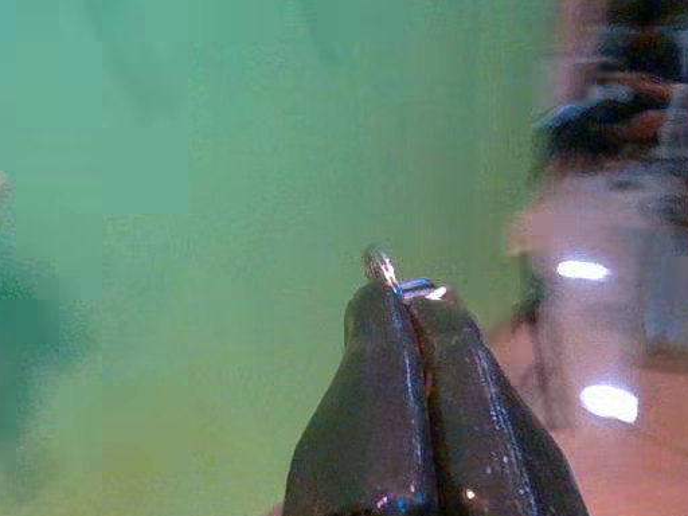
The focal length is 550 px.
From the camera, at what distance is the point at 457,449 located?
59mm

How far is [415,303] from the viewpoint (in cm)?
8.8

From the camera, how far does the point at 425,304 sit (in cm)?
8.7

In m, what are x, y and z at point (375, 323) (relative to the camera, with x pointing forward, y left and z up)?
(0.080, -0.005, -0.010)

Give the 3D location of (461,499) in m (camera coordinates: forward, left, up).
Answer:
(0.056, -0.012, -0.026)

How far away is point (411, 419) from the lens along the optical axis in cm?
6.2

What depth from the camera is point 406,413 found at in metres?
0.062

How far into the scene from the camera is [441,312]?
0.082 metres

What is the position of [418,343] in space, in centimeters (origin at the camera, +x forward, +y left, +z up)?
(7.6, -1.1, -1.2)

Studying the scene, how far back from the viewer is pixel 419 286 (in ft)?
0.390

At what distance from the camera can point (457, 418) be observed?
62 millimetres

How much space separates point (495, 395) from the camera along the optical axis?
65 millimetres
